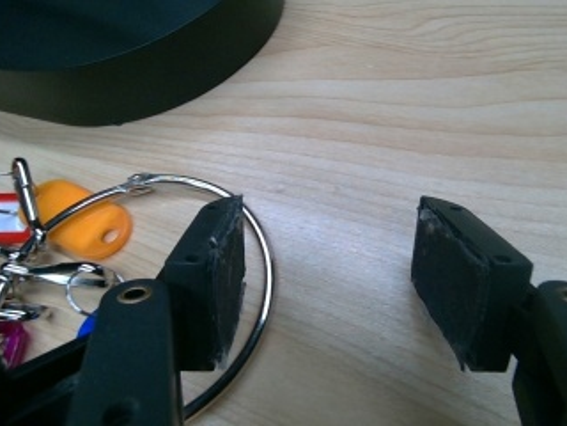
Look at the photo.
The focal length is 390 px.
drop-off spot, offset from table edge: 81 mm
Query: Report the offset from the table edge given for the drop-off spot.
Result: The given offset from the table edge is 81 mm.
Query: Which of these is closer to the viewer: the spot at pixel 413,320 or the orange tag near 89,217? Tell me briefly.
Result: the spot at pixel 413,320
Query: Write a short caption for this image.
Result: Robot gripper beside a ring of colorful key tags
Query: Does the spot at pixel 399,100 appear deeper in the image than the spot at pixel 482,366? Yes or no?
Result: Yes
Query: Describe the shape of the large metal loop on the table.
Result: It is a round ring made of thin metal.
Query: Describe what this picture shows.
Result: Two black gripper fingers are open above a light wood-grain surface, with a large metal ring, colorful key tags and clips on the left and part of a dark round object at the top left.
